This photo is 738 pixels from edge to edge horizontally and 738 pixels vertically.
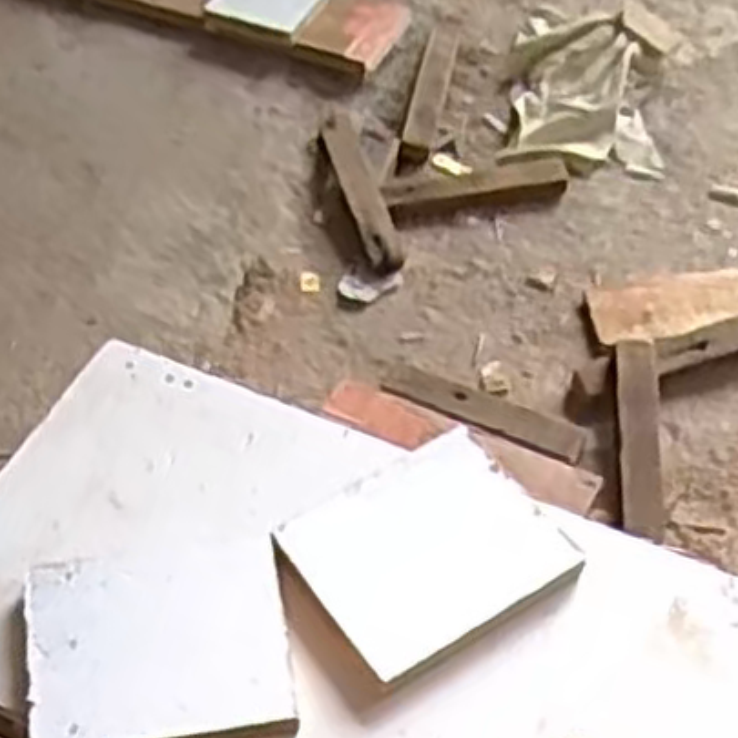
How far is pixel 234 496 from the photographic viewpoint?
24.78 inches

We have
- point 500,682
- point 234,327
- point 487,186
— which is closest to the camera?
point 500,682

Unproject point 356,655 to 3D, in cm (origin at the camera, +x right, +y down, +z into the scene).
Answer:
(-0.6, 13.5, 56.4)

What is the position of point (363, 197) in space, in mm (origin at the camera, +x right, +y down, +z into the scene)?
(-5, -157, 1141)

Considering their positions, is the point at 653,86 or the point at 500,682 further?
the point at 653,86

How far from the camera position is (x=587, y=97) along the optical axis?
1.22 m

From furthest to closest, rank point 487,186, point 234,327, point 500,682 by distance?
1. point 487,186
2. point 234,327
3. point 500,682

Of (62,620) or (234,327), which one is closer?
(62,620)

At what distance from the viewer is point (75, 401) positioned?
0.68 metres

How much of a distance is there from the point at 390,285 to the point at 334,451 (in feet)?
1.53

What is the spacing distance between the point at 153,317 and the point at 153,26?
385mm

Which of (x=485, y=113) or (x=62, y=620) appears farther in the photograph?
(x=485, y=113)

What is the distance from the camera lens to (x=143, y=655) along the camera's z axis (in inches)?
22.11

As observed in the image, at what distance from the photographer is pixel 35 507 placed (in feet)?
2.06

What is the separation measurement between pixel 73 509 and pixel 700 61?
2.984 feet

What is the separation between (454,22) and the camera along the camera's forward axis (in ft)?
4.34

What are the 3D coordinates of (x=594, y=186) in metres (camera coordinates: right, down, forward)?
(0.211, -0.169, 1.165)

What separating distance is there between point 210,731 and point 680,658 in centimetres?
22.6

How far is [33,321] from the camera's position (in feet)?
3.37

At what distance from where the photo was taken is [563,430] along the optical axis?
38.26 inches

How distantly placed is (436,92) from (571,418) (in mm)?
408

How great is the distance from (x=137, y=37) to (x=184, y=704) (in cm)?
89.2

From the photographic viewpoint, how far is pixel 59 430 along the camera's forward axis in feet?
2.18
